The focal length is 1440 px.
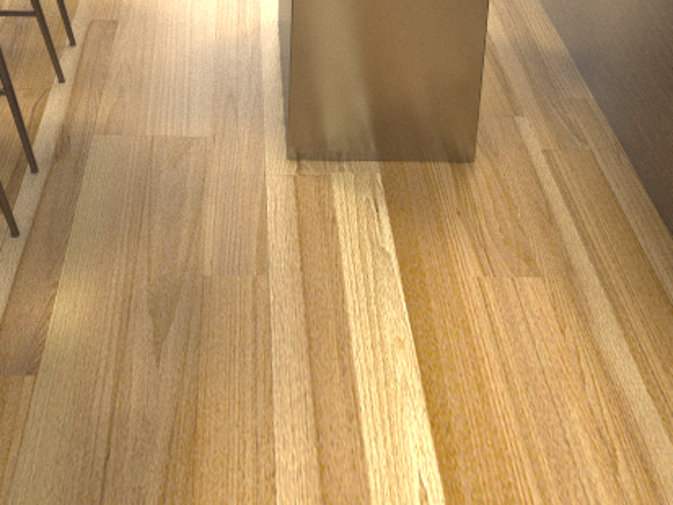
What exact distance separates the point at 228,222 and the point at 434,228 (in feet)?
1.02

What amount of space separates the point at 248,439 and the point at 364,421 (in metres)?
0.14

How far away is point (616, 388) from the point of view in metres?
1.84

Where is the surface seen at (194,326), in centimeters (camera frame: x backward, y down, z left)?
(-193, 10, 19)

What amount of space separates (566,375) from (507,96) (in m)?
0.93

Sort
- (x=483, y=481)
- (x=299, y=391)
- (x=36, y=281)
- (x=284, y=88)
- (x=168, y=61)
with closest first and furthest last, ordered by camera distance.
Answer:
(x=483, y=481)
(x=299, y=391)
(x=36, y=281)
(x=284, y=88)
(x=168, y=61)

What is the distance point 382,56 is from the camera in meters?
2.32

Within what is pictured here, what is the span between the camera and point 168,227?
2.17 meters

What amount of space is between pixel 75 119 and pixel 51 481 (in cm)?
100

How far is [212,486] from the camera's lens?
1.64 metres

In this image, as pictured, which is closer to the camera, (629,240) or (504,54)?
(629,240)

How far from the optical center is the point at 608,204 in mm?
2302

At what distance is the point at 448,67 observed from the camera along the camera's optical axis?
2.33 metres

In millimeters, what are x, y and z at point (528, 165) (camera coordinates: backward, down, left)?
(-2419, -147, -324)

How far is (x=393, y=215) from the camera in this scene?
224 centimetres

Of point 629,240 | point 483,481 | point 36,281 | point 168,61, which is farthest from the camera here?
point 168,61

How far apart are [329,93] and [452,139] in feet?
0.73

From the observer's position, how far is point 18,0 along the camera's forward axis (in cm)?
303

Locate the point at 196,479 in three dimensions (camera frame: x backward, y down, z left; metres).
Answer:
(-1.65, 0.25, 0.16)

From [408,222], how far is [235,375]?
491 millimetres

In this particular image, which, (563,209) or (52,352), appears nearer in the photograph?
(52,352)

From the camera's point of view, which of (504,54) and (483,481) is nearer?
(483,481)

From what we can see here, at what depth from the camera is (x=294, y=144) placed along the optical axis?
2381mm
